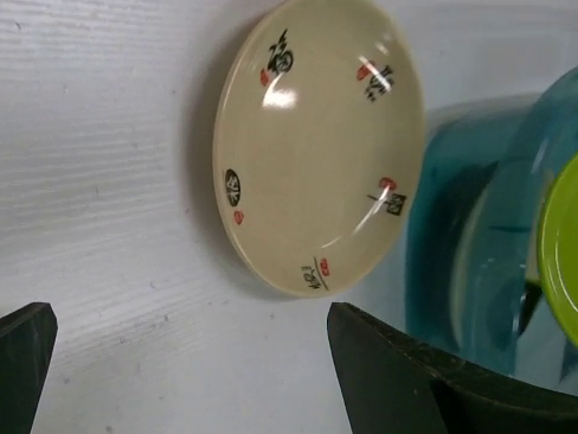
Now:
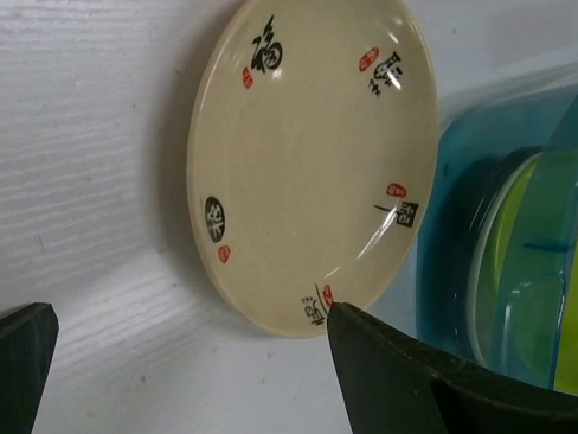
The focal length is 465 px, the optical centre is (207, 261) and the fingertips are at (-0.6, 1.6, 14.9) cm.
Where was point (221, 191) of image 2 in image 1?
[239, 166]
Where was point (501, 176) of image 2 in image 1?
[481, 183]
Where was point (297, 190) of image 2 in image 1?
[301, 173]
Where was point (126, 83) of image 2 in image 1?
[169, 73]
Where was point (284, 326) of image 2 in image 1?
[286, 285]
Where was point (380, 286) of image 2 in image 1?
[370, 263]
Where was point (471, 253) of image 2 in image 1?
[454, 248]
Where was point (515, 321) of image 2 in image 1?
[484, 292]
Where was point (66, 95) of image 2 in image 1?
[125, 79]
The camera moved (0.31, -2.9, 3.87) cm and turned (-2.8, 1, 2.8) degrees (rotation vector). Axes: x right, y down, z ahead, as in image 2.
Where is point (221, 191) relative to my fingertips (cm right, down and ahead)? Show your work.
In image 1: (239, 166)
Lens distortion: small
Without the rotation = (239, 166) rotated by (2.8, -1, -2.8) degrees = (226, 141)
Parallax in y = 141 - 191 = -50 px
Pixels from centre = 141 - 261 = -120 px
Depth = (focal length * move down - pixels from centre * move ahead) / parallax = (465 * (-2.9) - (-120) * 3.87) / (-50) = (-1348.5 - (-464.4)) / (-50) = -884.1 / (-50) = 17.7 cm
Right of the camera = (x - centre x) * depth / focal length = (221 - 207) * 17.7 / 465 = 0.5 cm
Down from the camera = (y - centre y) * depth / focal length = (191 - 261) * 17.7 / 465 = -2.7 cm
Offset = (right, down, depth) - fingertips = (0.5, -2.7, 17.7) - (-0.6, 1.6, 14.9) = (1.1, -4.3, 2.8) cm
Is that point where the fingertips would close? no
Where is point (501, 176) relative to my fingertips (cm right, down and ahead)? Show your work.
In image 1: (481, 183)
Lens distortion: small
Without the rotation = (481, 183) rotated by (2.8, -1, -2.8) degrees = (468, 147)
Parallax in x = 468 - 501 = -33 px
Pixels from centre = 468 - 207 = 261 px
Depth = (focal length * move right - pixels from centre * move ahead) / parallax = (465 * 0.31 - 261 * 3.87) / (-33) = (144.15 - 1010.07) / (-33) = -865.92 / (-33) = 26.2 cm
Right of the camera ≈ 16.8 cm
Down from the camera ≈ -4.9 cm
Offset = (right, down, depth) - fingertips = (16.8, -4.9, 26.2) - (-0.6, 1.6, 14.9) = (17.4, -6.5, 11.3) cm
Is that point where the fingertips would close? no
